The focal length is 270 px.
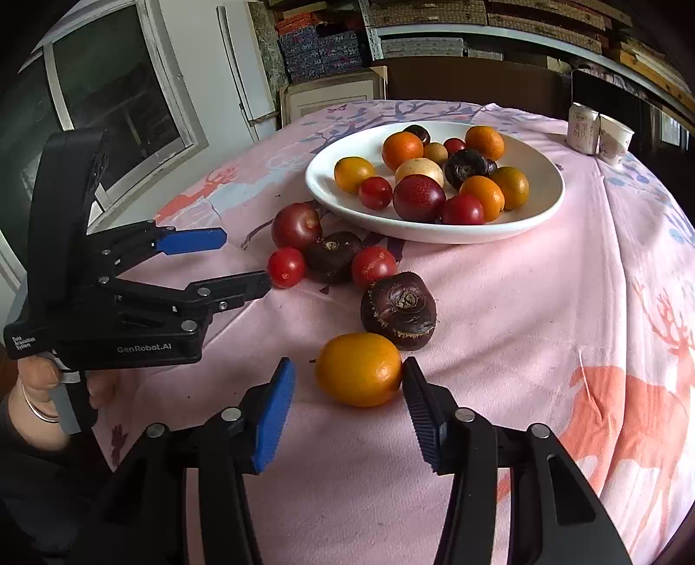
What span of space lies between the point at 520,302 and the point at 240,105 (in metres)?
1.609

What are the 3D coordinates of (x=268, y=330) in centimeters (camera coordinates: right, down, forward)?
(-5.3, 2.2, 16.9)

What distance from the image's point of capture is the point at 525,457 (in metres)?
0.057

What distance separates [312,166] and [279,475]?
0.265 m

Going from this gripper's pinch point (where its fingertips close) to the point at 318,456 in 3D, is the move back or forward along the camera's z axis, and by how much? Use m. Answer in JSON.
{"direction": "back", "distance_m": 0.020}

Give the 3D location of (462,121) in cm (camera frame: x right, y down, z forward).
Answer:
(21.9, -34.1, 40.6)

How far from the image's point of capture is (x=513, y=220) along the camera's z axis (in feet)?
0.594

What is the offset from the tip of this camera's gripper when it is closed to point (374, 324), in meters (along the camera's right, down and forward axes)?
(0.011, -0.023, 0.005)

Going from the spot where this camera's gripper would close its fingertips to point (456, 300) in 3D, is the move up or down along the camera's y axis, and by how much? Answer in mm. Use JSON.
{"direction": "up", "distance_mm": 34}

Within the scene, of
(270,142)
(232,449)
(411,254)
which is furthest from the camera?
(270,142)

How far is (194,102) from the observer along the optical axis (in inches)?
35.52

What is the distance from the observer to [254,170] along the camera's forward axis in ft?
1.221

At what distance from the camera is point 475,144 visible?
0.238 m

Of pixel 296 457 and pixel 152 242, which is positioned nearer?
pixel 296 457

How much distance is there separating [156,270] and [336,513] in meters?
0.296

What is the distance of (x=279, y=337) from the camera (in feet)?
0.533

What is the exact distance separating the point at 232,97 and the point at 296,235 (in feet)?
4.841

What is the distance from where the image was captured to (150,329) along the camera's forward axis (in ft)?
0.305

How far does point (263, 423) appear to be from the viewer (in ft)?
0.248

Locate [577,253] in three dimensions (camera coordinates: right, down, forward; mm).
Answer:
(186, -35, 158)

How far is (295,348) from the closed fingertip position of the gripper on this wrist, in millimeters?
43

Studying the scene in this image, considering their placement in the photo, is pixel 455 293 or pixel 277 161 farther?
pixel 277 161

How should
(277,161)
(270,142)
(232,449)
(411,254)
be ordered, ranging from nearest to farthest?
(232,449)
(411,254)
(277,161)
(270,142)

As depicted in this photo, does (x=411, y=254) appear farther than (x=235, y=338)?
Yes

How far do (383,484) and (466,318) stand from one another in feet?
0.336

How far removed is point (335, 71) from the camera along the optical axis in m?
1.109

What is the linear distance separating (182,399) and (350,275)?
0.453 ft
